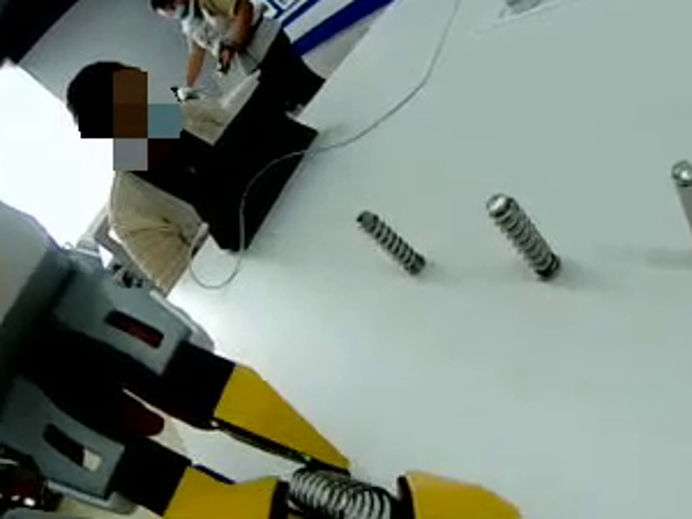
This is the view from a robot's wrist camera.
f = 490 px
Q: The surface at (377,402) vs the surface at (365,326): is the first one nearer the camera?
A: Yes
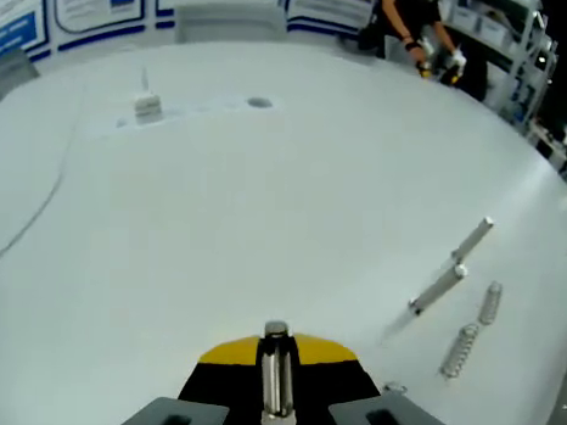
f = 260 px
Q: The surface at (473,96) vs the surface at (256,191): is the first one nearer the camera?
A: No
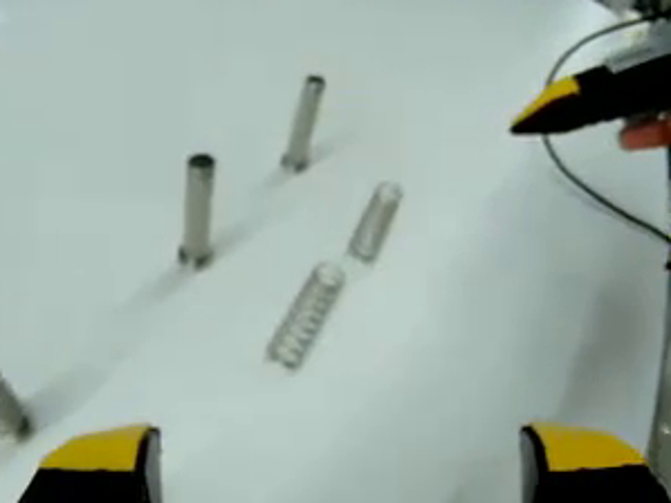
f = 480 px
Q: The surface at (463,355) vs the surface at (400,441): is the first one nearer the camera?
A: No
